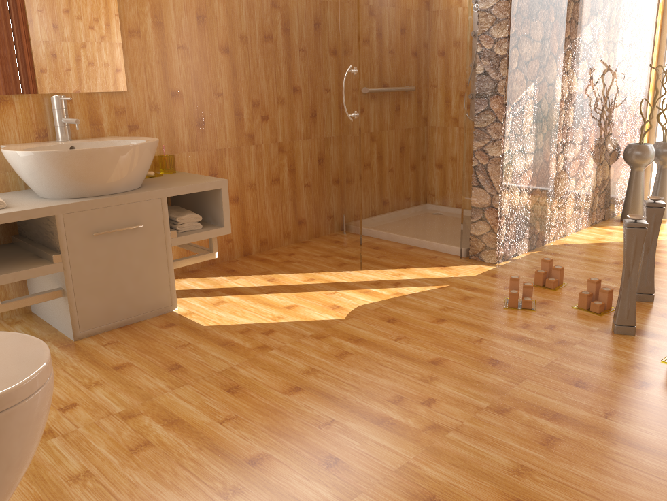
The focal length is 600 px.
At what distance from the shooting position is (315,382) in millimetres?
2102

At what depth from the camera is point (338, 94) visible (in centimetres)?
396

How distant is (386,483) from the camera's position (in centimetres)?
157

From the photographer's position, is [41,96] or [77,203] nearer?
[77,203]

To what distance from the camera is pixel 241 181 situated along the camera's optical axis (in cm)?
354

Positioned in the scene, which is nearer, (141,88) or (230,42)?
(141,88)

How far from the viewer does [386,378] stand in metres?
2.12

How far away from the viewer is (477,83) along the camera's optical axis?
3179mm

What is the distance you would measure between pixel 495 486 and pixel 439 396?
46cm

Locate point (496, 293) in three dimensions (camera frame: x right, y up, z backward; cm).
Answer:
(79, -21, -293)

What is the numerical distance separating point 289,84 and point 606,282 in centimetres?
211

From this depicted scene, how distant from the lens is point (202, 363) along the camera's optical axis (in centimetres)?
226

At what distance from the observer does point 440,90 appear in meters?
4.53

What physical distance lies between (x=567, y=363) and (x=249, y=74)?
7.59ft

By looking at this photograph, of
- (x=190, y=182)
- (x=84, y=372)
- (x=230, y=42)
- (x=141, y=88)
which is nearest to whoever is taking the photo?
(x=84, y=372)

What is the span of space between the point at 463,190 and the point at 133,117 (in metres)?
1.80

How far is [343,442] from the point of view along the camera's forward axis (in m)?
1.75

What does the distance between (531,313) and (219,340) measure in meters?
1.36

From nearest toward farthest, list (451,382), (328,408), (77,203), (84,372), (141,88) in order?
(328,408), (451,382), (84,372), (77,203), (141,88)

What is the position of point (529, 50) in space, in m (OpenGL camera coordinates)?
(1.02, 1.04, -3.15)

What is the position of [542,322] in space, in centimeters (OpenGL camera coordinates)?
(89, -31, -257)

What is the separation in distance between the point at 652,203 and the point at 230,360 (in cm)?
193
